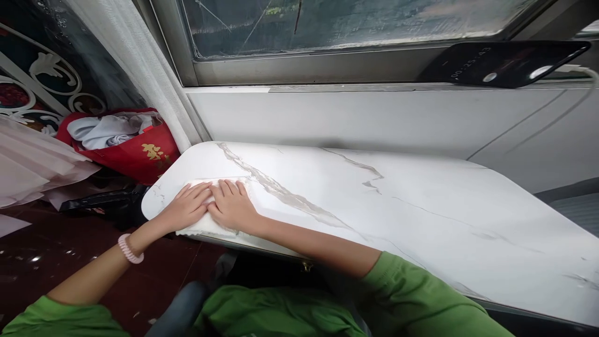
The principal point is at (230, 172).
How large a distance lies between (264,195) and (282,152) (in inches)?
8.35

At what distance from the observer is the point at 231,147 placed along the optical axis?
51.0cm

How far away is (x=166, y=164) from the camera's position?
50.7 cm

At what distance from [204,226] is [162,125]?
1.215 ft

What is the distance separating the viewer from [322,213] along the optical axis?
12.16 inches

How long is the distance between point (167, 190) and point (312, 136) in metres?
0.471

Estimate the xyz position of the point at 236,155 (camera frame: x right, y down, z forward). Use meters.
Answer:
(0.018, -0.072, 0.477)

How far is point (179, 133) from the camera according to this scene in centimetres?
48.2

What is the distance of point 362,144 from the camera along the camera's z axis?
17.46 inches

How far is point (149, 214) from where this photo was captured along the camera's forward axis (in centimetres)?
34.1

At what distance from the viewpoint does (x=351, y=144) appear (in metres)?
0.451

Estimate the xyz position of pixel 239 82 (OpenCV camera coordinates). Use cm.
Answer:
(2.8, -38.8, 48.9)

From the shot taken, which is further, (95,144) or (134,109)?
(134,109)

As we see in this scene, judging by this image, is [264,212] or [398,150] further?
[398,150]

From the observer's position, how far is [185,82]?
528mm

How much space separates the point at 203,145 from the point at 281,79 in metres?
0.357

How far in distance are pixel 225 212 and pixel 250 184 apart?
132 mm

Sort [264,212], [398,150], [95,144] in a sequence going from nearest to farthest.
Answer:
[264,212]
[95,144]
[398,150]

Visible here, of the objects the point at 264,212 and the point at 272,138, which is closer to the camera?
the point at 264,212

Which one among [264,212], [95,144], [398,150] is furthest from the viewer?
[398,150]

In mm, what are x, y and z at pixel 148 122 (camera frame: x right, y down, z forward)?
(-265, -208, 477)

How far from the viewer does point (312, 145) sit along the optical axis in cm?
48.0

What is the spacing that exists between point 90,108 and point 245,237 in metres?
0.633
